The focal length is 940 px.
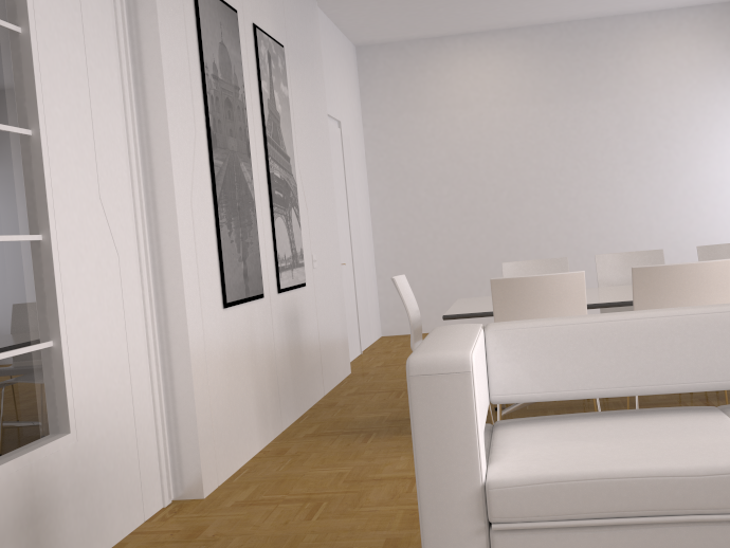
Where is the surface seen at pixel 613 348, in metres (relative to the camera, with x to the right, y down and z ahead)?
(0.81, 0.24, 3.04)

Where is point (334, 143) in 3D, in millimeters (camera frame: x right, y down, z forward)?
(-299, -1300, 9335)

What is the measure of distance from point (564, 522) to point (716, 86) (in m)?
9.27

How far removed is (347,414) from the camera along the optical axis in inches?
254

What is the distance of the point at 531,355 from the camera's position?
3083mm

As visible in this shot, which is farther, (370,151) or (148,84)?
(370,151)

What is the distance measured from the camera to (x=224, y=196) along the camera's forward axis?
5.21 m

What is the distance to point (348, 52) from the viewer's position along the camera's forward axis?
10.7 metres

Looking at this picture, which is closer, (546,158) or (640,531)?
(640,531)

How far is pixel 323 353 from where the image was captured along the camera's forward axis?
7.39 metres

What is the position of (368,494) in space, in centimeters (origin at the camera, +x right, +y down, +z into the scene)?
(2, 102, 436)

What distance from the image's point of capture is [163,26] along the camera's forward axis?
4.55 meters

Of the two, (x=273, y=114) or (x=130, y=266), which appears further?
(x=273, y=114)

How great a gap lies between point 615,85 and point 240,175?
656 cm

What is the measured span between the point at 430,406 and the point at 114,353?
2030 mm

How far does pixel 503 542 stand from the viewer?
8.18 feet

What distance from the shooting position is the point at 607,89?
1079cm

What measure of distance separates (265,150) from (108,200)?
211 centimetres

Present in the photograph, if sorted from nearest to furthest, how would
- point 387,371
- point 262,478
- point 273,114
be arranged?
point 262,478 < point 273,114 < point 387,371

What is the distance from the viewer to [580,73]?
35.5 feet

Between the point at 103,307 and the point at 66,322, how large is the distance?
0.34 meters

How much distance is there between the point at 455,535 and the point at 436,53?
9.22m

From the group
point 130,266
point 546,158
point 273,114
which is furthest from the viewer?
point 546,158
